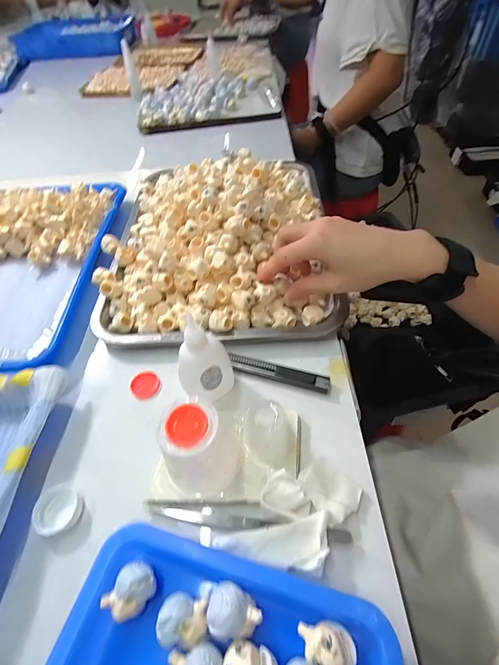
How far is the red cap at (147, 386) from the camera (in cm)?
30.1
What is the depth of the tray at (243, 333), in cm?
39.7
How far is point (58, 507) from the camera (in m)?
0.232
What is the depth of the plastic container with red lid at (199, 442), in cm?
22.2
